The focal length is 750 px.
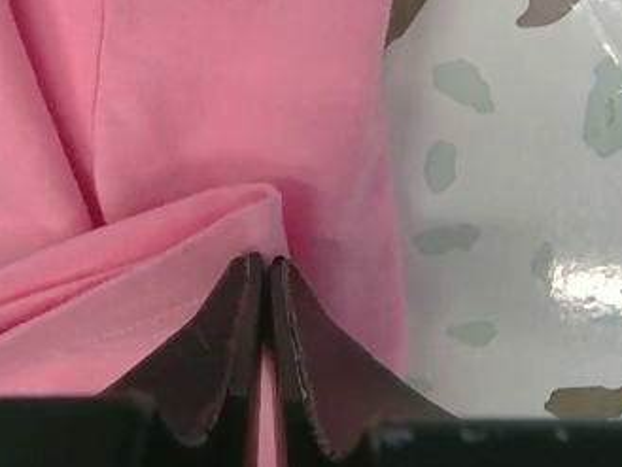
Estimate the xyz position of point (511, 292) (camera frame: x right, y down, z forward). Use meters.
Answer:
(0.044, 0.013, 0.169)

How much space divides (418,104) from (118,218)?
71 mm

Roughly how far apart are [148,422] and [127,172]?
0.436 feet

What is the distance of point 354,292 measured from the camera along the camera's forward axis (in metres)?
0.165

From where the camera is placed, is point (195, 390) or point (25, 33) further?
point (25, 33)

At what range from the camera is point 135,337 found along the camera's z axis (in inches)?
6.69

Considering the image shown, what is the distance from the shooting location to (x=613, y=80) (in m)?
0.151

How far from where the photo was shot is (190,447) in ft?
0.137

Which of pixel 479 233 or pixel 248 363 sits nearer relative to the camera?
pixel 248 363

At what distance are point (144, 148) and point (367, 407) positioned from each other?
5.32 inches

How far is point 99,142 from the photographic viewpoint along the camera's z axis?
0.530 ft

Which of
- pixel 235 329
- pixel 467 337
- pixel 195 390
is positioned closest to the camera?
pixel 195 390

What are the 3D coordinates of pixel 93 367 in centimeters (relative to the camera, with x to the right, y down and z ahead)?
(-5.1, 3.2, 17.5)

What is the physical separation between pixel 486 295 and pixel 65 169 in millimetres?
99

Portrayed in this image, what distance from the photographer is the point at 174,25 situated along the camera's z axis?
154 millimetres

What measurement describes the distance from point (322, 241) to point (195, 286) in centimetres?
2.9

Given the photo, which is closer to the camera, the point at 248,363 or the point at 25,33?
the point at 248,363

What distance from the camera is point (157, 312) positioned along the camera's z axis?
16.6cm

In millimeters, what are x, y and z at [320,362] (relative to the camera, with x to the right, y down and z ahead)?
(1, 16, 93)

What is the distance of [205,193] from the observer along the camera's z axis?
157 mm

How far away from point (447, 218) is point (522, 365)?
0.039 meters

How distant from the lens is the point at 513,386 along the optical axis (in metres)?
0.176

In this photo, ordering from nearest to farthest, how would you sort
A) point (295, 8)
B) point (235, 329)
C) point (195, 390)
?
1. point (195, 390)
2. point (235, 329)
3. point (295, 8)
